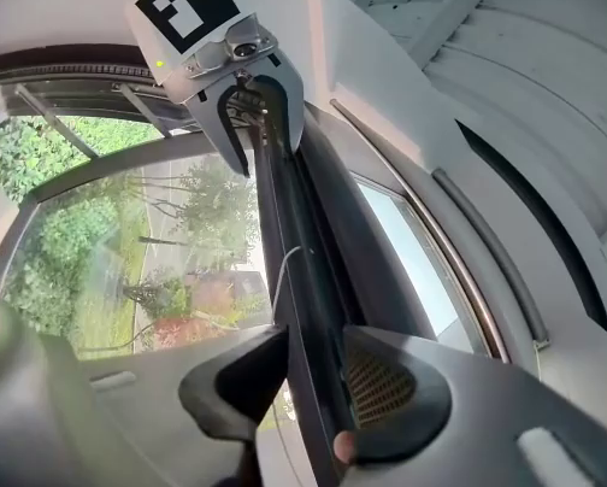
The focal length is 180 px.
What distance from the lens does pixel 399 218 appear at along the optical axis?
2.264 ft

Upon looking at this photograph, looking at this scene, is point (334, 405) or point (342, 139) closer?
point (334, 405)

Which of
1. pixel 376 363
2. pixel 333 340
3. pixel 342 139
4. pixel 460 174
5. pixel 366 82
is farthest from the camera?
pixel 460 174

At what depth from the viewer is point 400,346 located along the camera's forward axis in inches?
2.53

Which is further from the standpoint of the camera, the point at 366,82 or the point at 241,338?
the point at 366,82

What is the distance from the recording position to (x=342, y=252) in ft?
0.459

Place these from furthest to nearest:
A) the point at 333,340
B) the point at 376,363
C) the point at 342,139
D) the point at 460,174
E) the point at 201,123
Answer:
the point at 460,174 → the point at 342,139 → the point at 201,123 → the point at 333,340 → the point at 376,363

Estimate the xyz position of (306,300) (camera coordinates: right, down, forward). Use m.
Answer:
(0.002, 0.038, 0.120)

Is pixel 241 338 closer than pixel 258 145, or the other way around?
pixel 241 338

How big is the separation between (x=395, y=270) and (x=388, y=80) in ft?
1.560

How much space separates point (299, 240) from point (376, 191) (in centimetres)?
64.3

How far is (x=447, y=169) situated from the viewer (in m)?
0.605

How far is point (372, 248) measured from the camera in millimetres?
129

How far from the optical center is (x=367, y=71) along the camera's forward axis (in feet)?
0.995

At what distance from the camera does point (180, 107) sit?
0.282m

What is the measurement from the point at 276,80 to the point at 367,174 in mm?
522

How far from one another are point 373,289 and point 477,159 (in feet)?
2.654

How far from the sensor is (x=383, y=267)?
121 mm

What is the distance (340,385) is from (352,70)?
511 mm

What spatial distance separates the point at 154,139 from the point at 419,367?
52.9 cm

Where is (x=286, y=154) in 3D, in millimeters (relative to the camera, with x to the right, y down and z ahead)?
(-20, -96, 188)

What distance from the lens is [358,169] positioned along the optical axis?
55.6cm

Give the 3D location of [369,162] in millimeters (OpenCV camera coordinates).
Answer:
(210, -263, 539)
